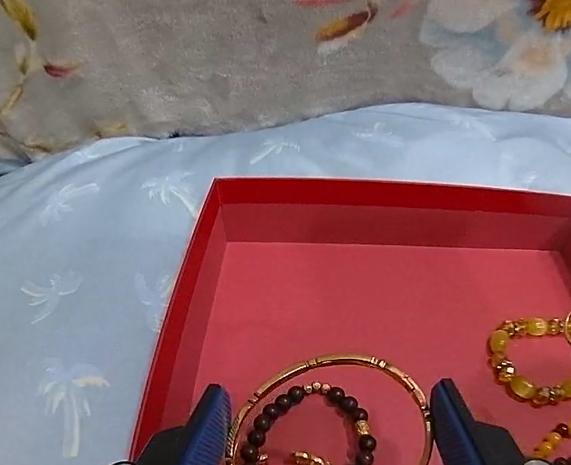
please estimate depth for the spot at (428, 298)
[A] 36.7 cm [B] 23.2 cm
[B] 23.2 cm
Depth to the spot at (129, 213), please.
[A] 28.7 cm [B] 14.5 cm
[A] 28.7 cm
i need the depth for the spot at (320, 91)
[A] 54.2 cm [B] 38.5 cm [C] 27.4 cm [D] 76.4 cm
[B] 38.5 cm
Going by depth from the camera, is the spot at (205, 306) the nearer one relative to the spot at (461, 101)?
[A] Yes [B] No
[A] Yes
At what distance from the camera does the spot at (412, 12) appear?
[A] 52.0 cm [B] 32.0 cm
[B] 32.0 cm
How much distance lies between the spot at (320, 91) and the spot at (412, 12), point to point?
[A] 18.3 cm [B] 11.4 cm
[B] 11.4 cm
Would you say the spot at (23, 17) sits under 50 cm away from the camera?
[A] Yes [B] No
[A] Yes
